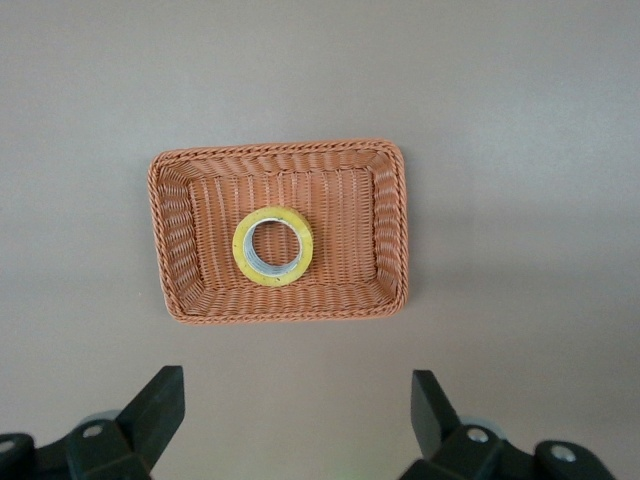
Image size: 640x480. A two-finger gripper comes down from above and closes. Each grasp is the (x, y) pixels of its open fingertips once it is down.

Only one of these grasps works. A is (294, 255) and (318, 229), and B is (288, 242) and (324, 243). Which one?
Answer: B

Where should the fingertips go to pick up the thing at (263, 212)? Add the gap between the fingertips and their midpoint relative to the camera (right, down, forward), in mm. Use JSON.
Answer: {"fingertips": [[288, 254], [311, 272]], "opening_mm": 43, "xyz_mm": [-34, 28, 571]}

